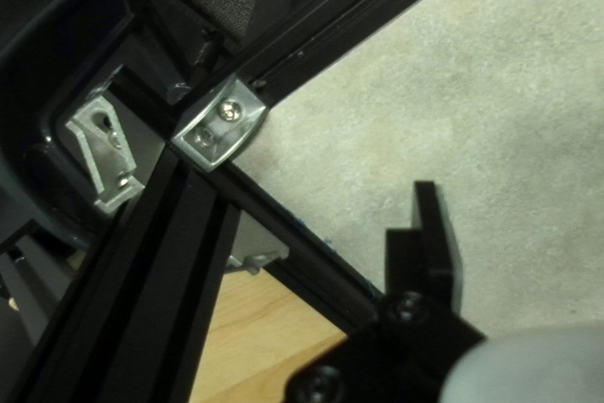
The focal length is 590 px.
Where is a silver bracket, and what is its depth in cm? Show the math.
Position in the image: (220, 120)
Endpoints: (185, 154), (252, 92)
Size in the image = sqrt((252 - 185)^2 + (154 - 92)^2) = 91 px
Physical size ≈ 3.4 cm
Depth = focal length * physical size / size in the image = 590 * 3.4 / 91 = 22.0 cm
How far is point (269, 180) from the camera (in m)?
0.252
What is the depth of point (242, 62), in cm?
22.2
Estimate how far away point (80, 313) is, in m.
0.156
